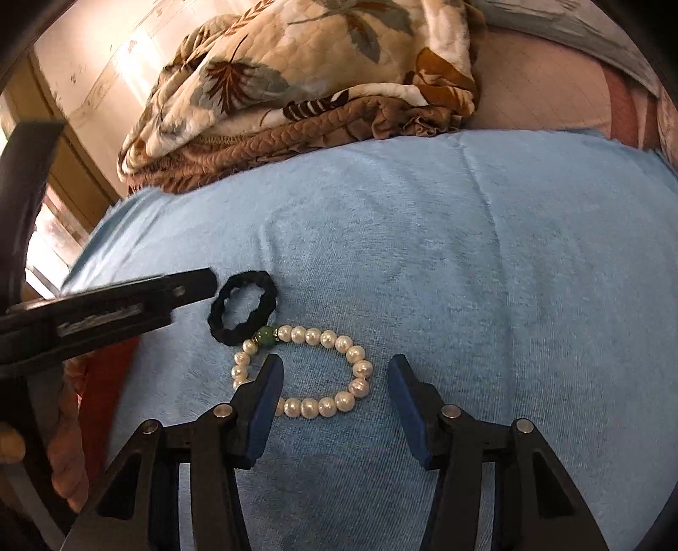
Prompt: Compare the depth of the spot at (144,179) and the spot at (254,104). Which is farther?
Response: the spot at (144,179)

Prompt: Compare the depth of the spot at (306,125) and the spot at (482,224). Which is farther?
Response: the spot at (306,125)

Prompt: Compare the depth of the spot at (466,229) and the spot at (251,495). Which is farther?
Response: the spot at (466,229)

